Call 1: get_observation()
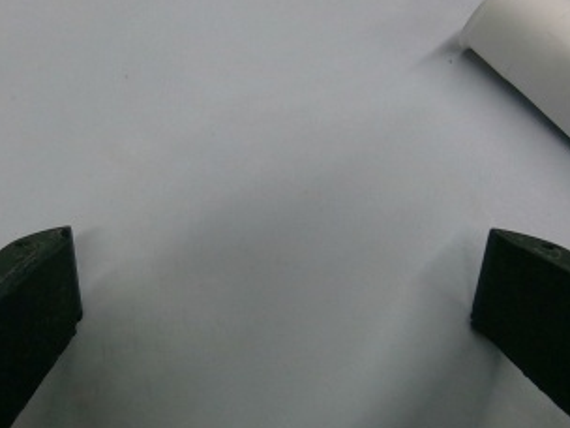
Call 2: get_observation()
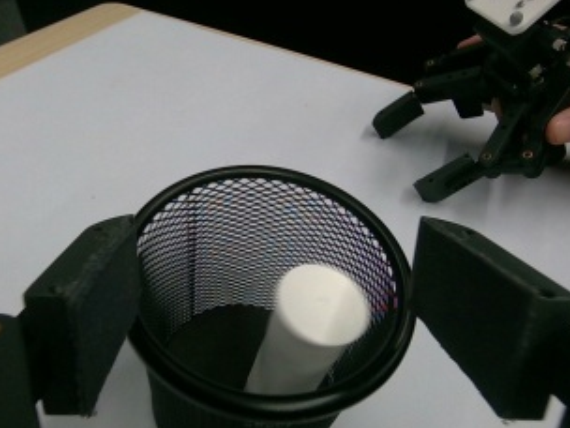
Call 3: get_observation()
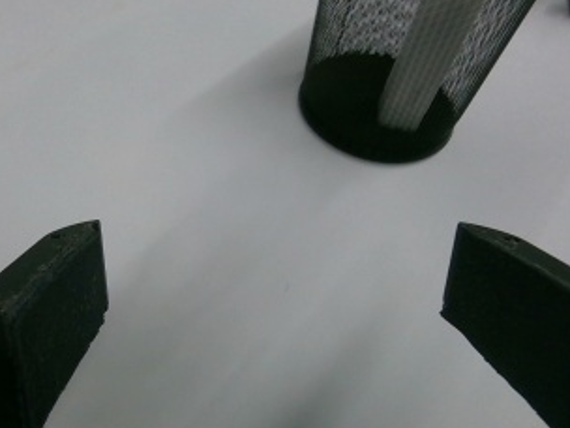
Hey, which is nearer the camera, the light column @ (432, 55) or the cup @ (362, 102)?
light column
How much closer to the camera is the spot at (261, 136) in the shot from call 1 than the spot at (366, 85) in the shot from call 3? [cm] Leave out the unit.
7.4
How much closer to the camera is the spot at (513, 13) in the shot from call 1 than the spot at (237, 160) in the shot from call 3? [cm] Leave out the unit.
7.4
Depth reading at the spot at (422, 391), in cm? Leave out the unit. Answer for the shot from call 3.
14.6
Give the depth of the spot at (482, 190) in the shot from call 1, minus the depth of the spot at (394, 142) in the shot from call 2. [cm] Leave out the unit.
-23.8
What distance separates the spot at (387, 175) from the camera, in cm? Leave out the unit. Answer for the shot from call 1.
11.6
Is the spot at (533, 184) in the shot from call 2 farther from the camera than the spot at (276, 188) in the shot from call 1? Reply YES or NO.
YES
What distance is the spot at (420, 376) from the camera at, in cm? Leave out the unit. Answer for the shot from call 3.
14.9
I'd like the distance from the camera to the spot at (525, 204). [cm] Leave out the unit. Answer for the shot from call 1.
11.6
